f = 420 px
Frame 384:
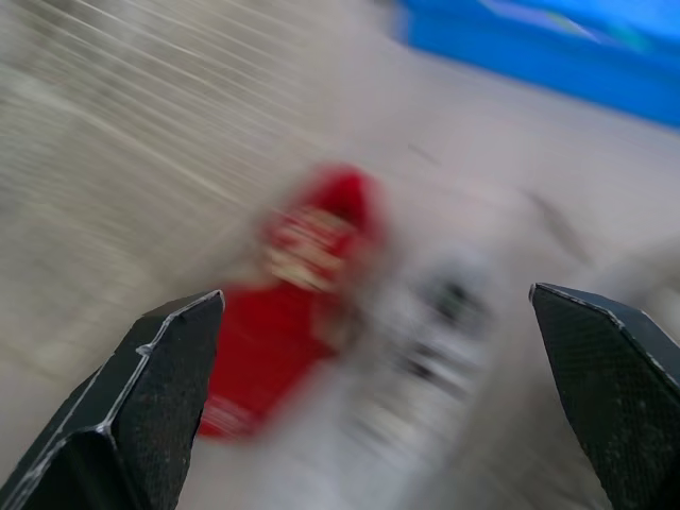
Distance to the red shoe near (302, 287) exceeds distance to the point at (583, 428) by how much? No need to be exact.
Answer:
Roughly 13 centimeters
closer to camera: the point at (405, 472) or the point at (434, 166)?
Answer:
The point at (405, 472)
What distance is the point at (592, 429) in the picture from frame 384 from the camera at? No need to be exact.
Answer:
Roughly 8 centimeters
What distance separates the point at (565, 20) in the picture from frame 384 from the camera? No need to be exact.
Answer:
Roughly 33 centimeters
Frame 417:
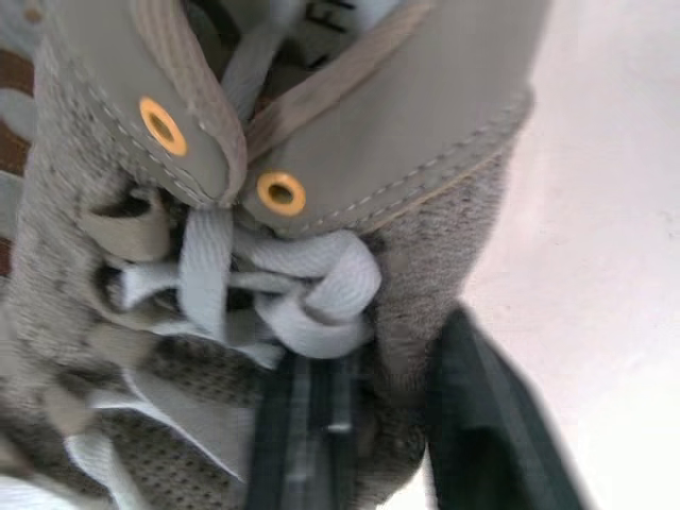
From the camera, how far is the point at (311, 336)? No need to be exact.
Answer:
Roughly 7 centimeters
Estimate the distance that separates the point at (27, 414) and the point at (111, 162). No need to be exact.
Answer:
Roughly 7 centimeters
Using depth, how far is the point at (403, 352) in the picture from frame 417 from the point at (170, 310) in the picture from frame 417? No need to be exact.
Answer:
Roughly 4 centimeters
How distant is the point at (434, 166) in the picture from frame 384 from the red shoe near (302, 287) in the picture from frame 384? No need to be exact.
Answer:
Roughly 16 centimeters
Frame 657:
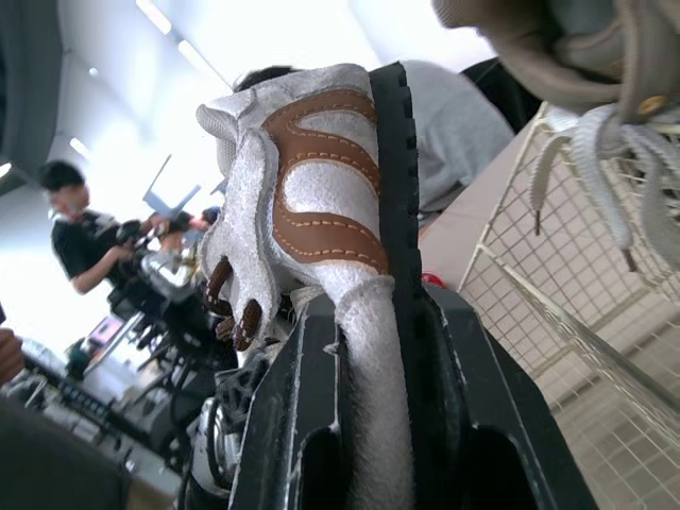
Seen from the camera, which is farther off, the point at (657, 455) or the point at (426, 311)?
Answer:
The point at (657, 455)
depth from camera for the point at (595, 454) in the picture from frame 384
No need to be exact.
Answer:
Roughly 8 centimeters
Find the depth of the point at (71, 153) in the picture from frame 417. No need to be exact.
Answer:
Roughly 6 centimeters
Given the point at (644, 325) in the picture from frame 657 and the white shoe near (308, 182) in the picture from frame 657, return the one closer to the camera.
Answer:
The white shoe near (308, 182) in the picture from frame 657
